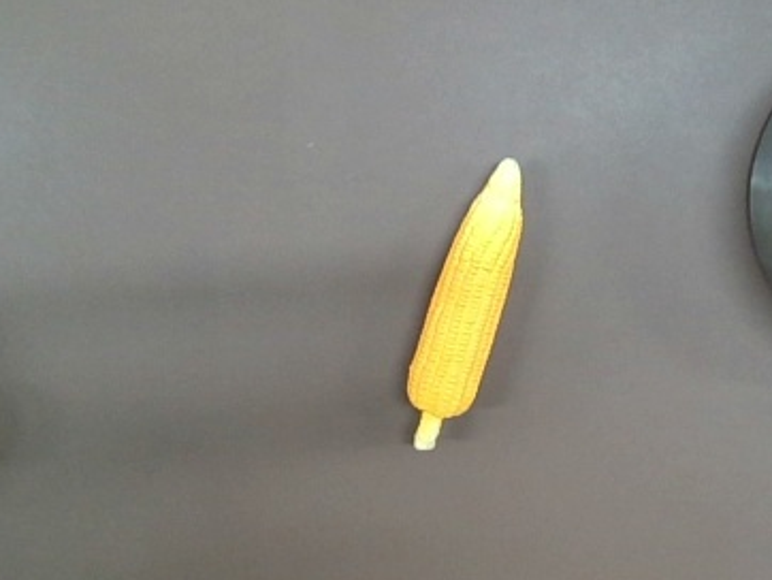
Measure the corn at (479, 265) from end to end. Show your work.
Real size ~ 21.1 cm
Opposite edges: (422, 448), (512, 161)
Size in the image = sqrt((512 - 422)**2 + (448 - 161)**2) = 301 px
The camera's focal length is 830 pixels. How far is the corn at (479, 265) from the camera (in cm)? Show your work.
Distance from the camera = focal length * real size / size in the image = 830 * 21.1 / 301 = 58.2 cm
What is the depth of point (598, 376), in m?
0.604
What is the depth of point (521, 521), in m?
0.627
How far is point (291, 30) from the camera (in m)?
0.557
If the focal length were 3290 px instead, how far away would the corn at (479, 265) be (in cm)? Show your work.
Distance from the camera = focal length * real size / size in the image = 3290 * 21.1 / 301 = 230.6 cm
